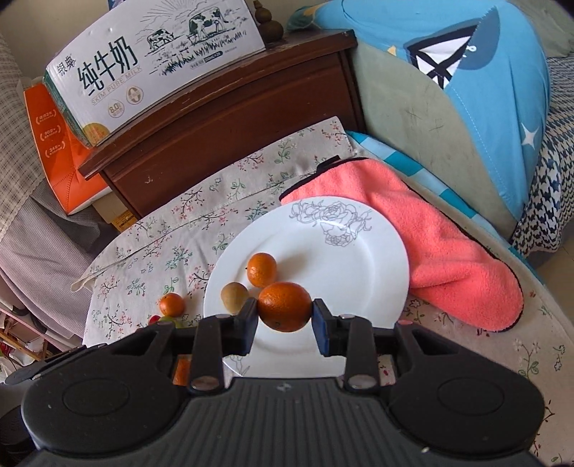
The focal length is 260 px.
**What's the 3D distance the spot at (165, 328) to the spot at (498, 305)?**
Around 21.6 centimetres.

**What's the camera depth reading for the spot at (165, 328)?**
Around 8.4 centimetres.

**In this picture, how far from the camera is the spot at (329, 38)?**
Around 31.1 centimetres.

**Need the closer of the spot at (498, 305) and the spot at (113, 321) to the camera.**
The spot at (498, 305).

